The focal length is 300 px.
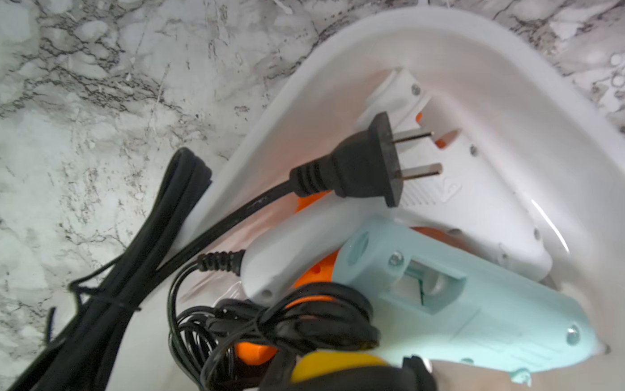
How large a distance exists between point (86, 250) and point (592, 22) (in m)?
0.312

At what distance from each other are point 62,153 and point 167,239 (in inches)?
6.38

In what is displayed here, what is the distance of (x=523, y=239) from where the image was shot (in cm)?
9.9

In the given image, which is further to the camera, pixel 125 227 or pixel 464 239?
pixel 125 227

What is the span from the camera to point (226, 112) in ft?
0.561

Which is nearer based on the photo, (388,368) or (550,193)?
(388,368)

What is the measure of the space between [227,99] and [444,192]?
0.407 feet

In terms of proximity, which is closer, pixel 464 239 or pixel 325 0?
pixel 464 239

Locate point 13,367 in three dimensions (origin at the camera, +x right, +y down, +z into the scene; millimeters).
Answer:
(-261, 141, 291)

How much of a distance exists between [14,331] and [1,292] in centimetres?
3.4

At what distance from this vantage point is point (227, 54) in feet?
0.539

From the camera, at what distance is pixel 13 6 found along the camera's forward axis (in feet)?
0.677

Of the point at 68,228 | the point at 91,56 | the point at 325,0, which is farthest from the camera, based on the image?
the point at 68,228

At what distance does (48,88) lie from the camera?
0.211 metres

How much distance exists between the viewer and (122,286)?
11.0 cm

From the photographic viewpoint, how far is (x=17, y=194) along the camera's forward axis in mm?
242

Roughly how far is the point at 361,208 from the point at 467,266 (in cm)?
3.8

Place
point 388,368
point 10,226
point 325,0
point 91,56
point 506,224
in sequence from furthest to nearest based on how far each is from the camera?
point 10,226 > point 91,56 > point 325,0 > point 506,224 > point 388,368

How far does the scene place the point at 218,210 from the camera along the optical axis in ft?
0.378

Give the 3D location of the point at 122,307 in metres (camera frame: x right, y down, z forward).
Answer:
(-0.064, 0.036, 0.110)

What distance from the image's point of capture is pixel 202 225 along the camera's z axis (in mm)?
114

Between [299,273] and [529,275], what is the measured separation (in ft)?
0.277

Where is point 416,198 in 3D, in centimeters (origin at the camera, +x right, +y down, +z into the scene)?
(3.6, 0.1, 9.9)
